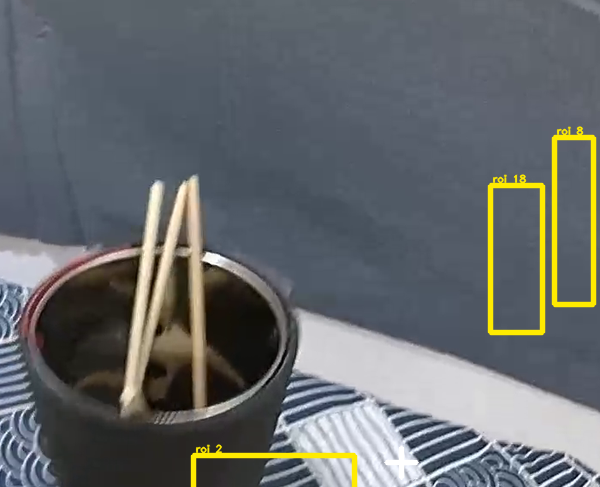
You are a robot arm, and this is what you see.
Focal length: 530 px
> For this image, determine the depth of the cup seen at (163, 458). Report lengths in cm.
16.3 centimetres
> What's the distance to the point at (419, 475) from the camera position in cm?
34.1 centimetres
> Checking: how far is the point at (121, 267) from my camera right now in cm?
22.6 centimetres
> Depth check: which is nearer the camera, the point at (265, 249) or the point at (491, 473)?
the point at (491, 473)
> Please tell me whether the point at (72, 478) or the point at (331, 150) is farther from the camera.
the point at (331, 150)
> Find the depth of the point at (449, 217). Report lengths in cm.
37.8 centimetres
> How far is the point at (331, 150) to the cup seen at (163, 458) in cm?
26.3 centimetres
